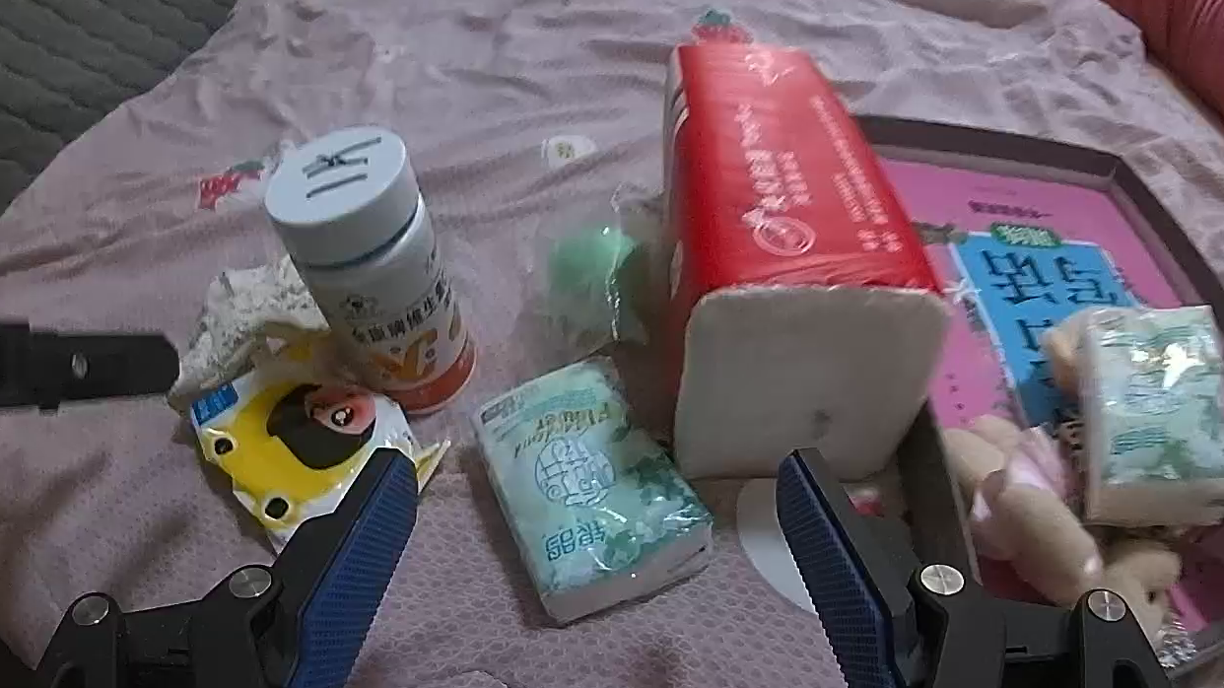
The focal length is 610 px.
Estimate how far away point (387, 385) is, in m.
0.221
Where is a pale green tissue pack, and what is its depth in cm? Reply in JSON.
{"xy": [593, 490], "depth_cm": 17.2}
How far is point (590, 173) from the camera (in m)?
0.343
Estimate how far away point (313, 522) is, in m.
0.086
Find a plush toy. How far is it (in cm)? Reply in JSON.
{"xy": [1017, 500], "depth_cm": 13.3}
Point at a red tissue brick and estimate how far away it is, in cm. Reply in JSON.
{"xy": [790, 253], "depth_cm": 15.1}
